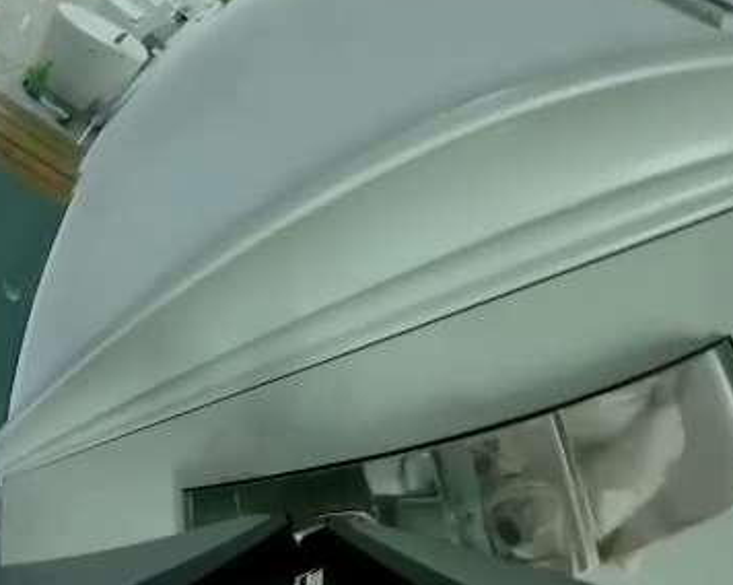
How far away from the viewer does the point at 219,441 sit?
172mm

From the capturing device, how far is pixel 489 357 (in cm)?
14.0

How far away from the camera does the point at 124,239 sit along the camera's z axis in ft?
1.212

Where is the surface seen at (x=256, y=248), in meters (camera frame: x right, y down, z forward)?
(-0.074, -0.032, 0.207)

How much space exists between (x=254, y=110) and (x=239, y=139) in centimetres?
6.0

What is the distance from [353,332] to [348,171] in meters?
0.100

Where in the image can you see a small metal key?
(309, 579)

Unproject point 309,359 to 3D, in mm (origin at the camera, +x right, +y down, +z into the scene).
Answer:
(-33, 39, 176)

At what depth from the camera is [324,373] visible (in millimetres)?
168

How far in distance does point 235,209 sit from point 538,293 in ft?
0.795

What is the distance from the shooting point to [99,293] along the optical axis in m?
0.334

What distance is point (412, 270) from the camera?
171mm

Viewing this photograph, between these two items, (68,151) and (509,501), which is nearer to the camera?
(509,501)

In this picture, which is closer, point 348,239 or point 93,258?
point 348,239

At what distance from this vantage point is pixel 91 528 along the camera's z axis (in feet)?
0.584

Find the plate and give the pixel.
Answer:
(612, 452)

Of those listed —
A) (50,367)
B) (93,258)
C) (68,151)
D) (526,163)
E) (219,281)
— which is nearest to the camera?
(526,163)

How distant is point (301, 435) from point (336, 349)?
5.3 centimetres

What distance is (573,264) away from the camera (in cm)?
14.6
